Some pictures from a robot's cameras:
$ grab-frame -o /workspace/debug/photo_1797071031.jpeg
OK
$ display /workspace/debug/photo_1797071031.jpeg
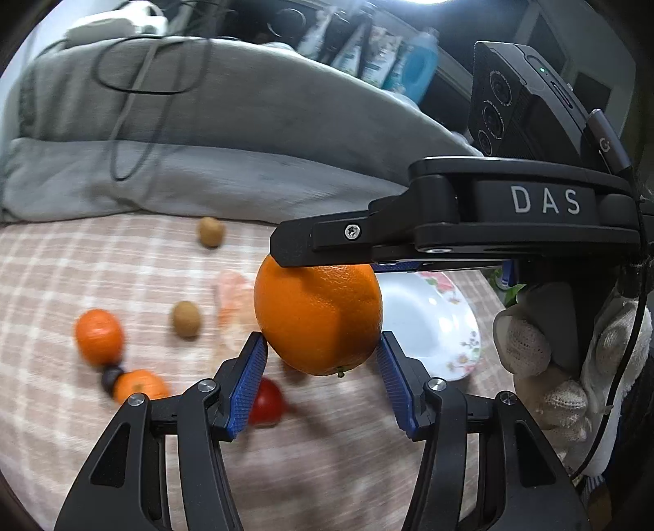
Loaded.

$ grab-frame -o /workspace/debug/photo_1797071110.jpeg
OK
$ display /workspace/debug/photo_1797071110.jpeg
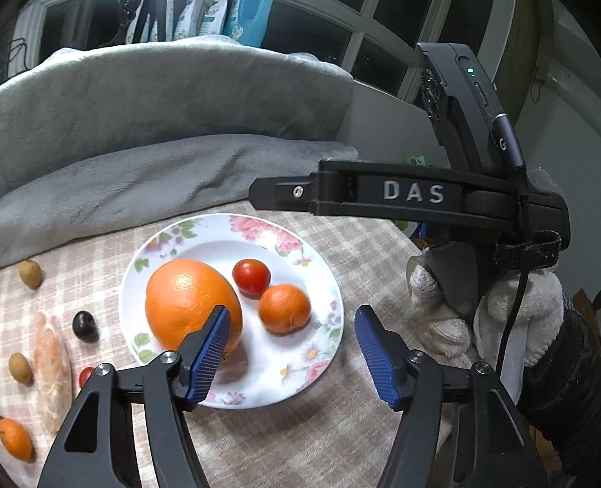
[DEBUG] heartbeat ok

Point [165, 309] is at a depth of 11.8 centimeters.
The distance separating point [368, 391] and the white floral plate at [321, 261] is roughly 12.6 centimeters.
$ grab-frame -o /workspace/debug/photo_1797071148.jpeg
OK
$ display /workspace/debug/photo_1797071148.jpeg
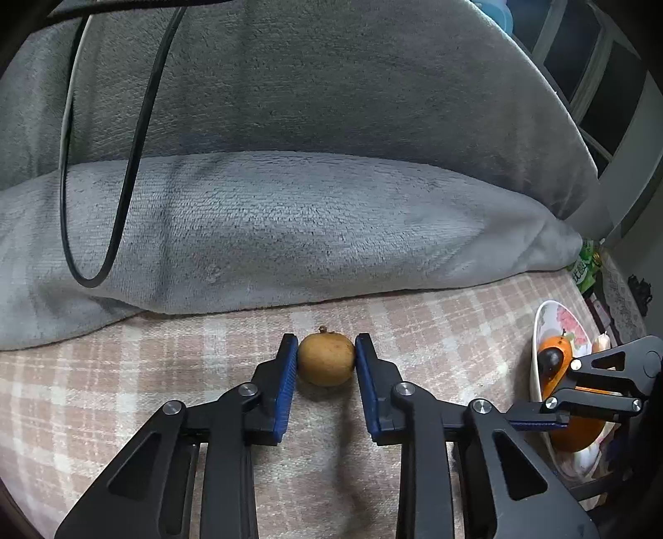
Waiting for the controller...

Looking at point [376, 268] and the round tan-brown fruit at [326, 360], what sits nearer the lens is the round tan-brown fruit at [326, 360].
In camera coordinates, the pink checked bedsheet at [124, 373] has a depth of 9.0 centimeters.
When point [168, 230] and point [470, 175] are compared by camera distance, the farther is point [470, 175].
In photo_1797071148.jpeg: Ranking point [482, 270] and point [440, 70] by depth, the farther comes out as point [482, 270].
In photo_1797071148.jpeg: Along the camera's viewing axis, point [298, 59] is 8.5 centimeters out.
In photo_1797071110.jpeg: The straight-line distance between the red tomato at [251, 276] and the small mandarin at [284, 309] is 3.9 centimeters.
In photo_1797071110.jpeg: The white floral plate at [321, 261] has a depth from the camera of 22.2 centimeters.
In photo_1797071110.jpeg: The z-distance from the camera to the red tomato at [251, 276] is 18.7 centimeters.
